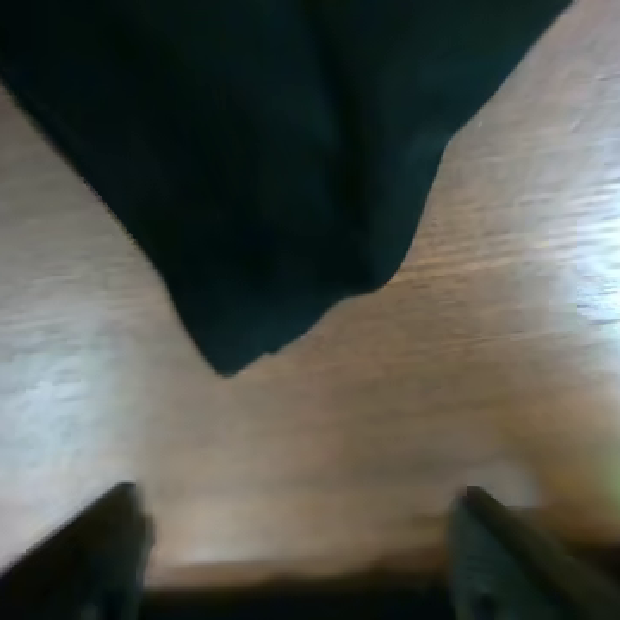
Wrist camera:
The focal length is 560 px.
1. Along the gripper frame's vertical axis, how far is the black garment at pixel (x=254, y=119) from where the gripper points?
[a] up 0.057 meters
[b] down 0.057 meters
[a] up 0.057 meters
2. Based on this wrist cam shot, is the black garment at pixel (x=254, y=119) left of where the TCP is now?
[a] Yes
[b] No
[a] Yes
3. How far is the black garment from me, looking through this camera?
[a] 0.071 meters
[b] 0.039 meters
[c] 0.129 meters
[c] 0.129 meters
